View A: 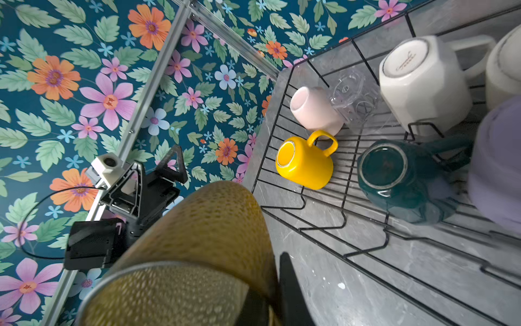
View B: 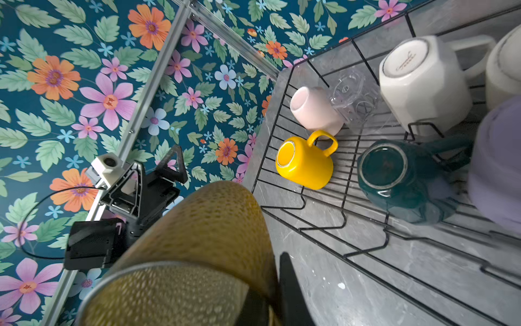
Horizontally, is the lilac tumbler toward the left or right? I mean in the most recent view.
right

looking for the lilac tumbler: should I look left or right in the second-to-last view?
right

